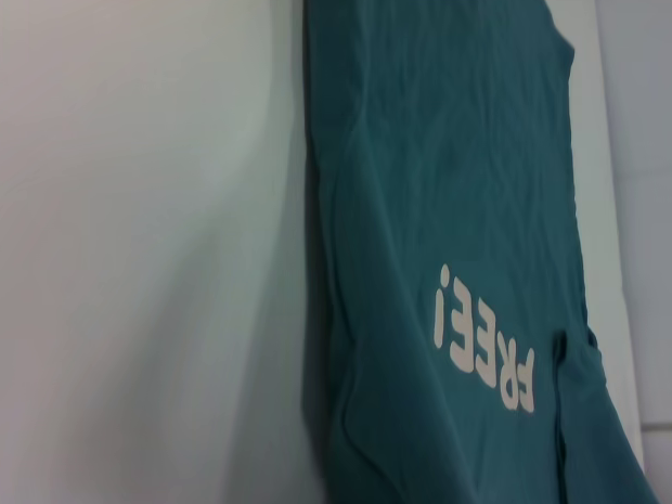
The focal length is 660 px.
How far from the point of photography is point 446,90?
1.408 feet

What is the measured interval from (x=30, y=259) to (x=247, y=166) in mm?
96

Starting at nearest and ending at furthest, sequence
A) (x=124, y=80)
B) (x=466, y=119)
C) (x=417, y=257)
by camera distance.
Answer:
(x=124, y=80) → (x=417, y=257) → (x=466, y=119)

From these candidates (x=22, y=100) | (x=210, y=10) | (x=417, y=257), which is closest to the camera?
(x=22, y=100)

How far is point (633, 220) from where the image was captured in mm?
1004

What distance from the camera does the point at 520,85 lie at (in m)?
0.597

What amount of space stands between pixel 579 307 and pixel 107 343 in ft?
1.753

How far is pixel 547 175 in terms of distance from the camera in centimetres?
62.7

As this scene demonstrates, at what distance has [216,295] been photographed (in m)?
0.216

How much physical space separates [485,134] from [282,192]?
0.269 meters

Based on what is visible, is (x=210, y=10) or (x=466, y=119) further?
(x=466, y=119)

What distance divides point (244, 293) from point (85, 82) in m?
0.084

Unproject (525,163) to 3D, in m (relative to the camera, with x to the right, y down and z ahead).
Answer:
(0.161, -0.076, 0.567)

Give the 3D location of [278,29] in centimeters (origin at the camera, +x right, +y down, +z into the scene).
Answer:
(-2.4, -9.2, 27.6)

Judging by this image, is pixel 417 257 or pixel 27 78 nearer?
pixel 27 78

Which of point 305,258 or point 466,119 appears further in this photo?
point 466,119

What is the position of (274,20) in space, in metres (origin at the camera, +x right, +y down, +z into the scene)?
(-0.025, -0.096, 0.275)

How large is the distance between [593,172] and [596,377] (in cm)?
38.1

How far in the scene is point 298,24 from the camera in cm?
29.1

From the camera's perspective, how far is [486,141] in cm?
48.5

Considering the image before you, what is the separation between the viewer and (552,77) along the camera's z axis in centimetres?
70.4

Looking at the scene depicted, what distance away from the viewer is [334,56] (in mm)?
287

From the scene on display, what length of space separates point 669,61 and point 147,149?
1069 millimetres
